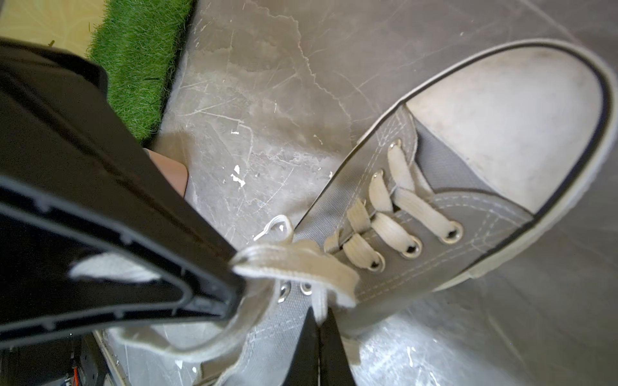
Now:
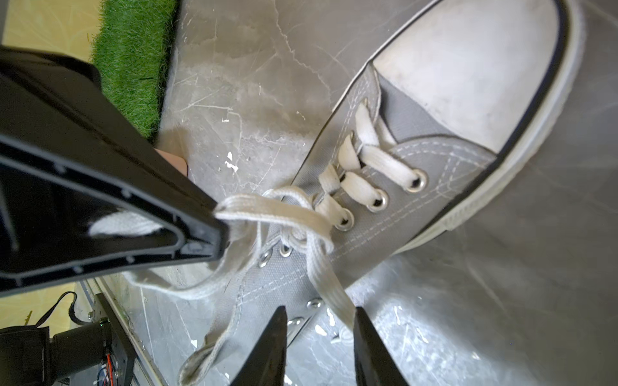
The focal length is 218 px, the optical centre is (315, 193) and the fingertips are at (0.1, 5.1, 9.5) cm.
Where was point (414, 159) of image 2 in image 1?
[452, 210]
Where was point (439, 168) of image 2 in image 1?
[477, 222]
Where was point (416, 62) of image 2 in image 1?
[457, 114]
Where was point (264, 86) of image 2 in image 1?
[280, 104]
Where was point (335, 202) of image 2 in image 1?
[367, 244]
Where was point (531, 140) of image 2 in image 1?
[566, 204]
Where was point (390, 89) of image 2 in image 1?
[427, 136]
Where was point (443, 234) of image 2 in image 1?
[466, 281]
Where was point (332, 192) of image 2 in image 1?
[362, 231]
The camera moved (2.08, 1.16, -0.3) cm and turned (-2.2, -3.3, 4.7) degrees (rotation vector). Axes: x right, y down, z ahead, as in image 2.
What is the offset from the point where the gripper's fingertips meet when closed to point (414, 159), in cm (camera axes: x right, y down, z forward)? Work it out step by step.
In image 1: (452, 210)
Lens distortion: small
Without the rotation = (452, 210) rotated by (2.2, 3.3, -4.7) degrees = (471, 190)
Disparity in x = 471 − 414 = 57 px
Pixels from centre = 471 − 315 = 156 px
Depth = (focal length × move right − pixels from centre × move ahead) / disparity = (218 × 2.08 − 156 × (-0.3)) / 57 = (453.44 − (-46.8)) / 57 = 500.24 / 57 = 8.8 cm
Right of the camera = (x − centre x) × depth / focal length = (414 − 315) × 8.8 / 218 = 4.0 cm
Down from the camera = (y − centre y) × depth / focal length = (159 − 193) × 8.8 / 218 = -1.4 cm
From the fingertips = (right, down, depth) − fingertips = (4.0, -1.4, 8.8) − (0.1, 5.1, 9.5) = (3.9, -6.5, -0.7) cm
Between the fingers? no
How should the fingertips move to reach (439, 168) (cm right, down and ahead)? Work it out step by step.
In image 1: (477, 222)
Lens distortion: small
Without the rotation = (477, 222) rotated by (2.2, 3.3, -4.7) degrees = (498, 200)
Disparity in x = 498 − 439 = 59 px
Pixels from centre = 498 − 315 = 183 px
Depth = (focal length × move right − pixels from centre × move ahead) / disparity = (218 × 2.08 − 183 × (-0.3)) / 59 = (453.44 − (-54.9)) / 59 = 508.34 / 59 = 8.6 cm
Right of the camera = (x − centre x) × depth / focal length = (439 − 315) × 8.6 / 218 = 4.9 cm
Down from the camera = (y − centre y) × depth / focal length = (168 − 193) × 8.6 / 218 = -1.0 cm
From the fingertips = (right, down, depth) − fingertips = (4.9, -1.0, 8.6) − (0.1, 5.1, 9.5) = (4.8, -6.1, -0.9) cm
Between the fingers? no
